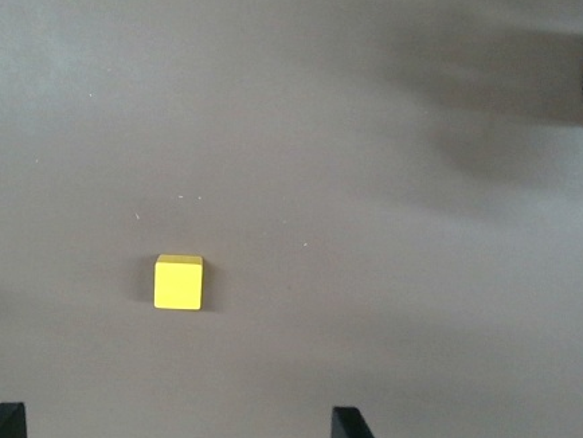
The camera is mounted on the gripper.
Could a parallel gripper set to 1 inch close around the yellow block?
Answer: No.
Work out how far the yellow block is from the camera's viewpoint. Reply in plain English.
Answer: The yellow block sits about 21.8 inches away.
